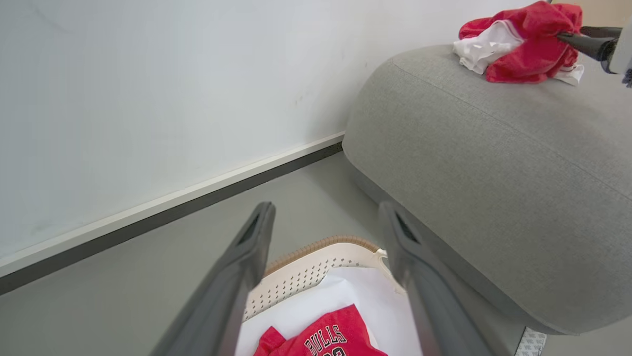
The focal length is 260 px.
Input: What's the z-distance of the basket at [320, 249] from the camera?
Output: Depth: 379 mm.
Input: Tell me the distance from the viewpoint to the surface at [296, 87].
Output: Its depth is about 544 mm.
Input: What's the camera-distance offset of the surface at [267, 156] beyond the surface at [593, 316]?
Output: Looks like 281 mm.
